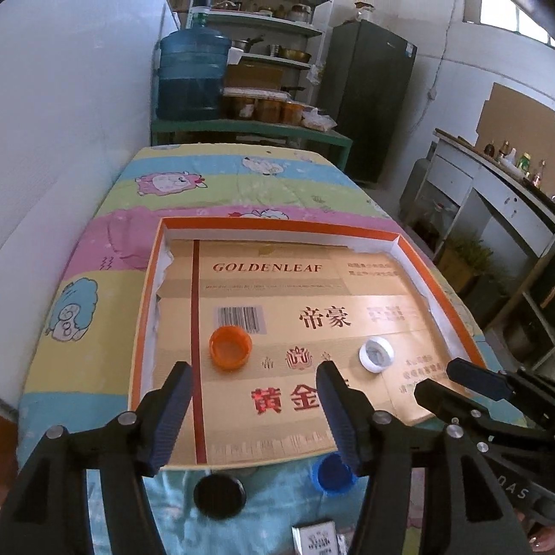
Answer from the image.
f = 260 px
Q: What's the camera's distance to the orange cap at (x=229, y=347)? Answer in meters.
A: Maybe 0.189 meters.
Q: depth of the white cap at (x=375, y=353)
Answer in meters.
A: Depth: 0.200 meters.
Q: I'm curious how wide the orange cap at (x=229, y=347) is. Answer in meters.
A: Best guess: 0.031 meters.
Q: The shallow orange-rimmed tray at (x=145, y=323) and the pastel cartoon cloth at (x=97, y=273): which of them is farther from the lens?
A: The pastel cartoon cloth sits farther back.
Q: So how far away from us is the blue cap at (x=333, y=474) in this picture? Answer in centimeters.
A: Somewhere near 13.6 centimeters.
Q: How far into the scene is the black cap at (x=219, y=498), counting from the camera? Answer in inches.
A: 4.6 inches or so.
